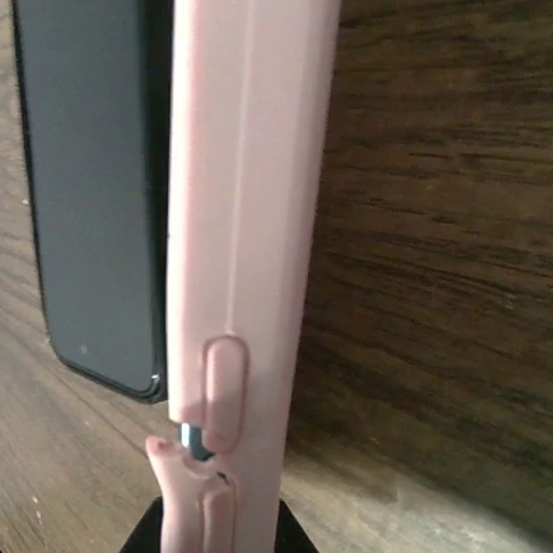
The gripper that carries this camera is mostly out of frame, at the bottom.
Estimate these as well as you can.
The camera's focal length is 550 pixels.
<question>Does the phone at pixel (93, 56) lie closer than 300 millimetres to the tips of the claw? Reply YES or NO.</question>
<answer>YES.</answer>
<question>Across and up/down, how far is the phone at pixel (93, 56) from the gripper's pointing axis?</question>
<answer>Left by 34 millimetres and up by 77 millimetres.</answer>
